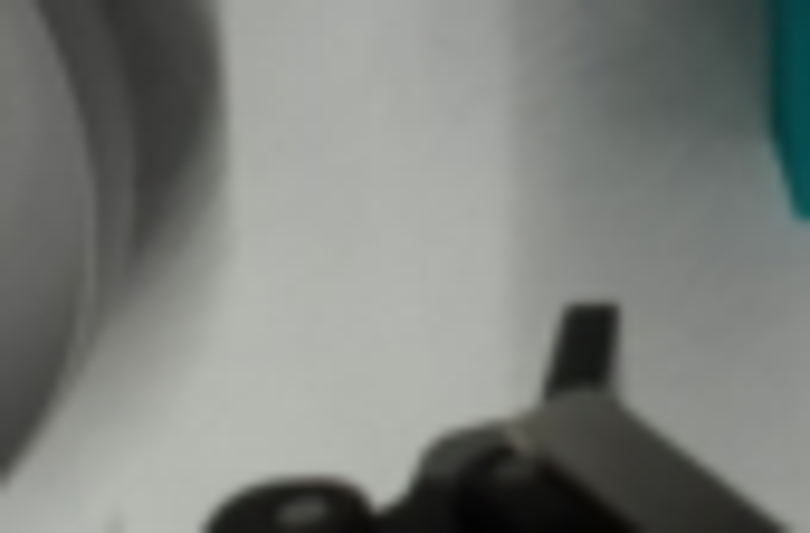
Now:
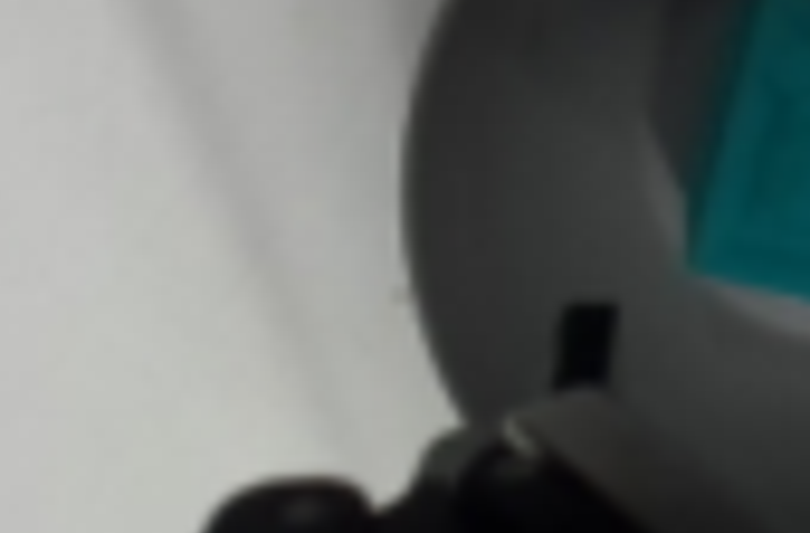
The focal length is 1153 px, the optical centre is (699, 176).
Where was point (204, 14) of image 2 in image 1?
out of view
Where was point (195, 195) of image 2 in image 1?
out of view
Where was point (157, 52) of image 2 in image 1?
out of view
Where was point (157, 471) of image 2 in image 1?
out of view
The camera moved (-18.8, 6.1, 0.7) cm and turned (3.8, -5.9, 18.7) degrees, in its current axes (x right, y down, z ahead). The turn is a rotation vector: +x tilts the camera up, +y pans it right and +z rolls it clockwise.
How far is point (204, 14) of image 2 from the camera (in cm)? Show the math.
Match in image 1: out of view, so can't triangulate
Estimated depth ≈ 25.1 cm
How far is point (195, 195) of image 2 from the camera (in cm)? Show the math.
Match in image 1: out of view, so can't triangulate
Estimated depth ≈ 26.0 cm
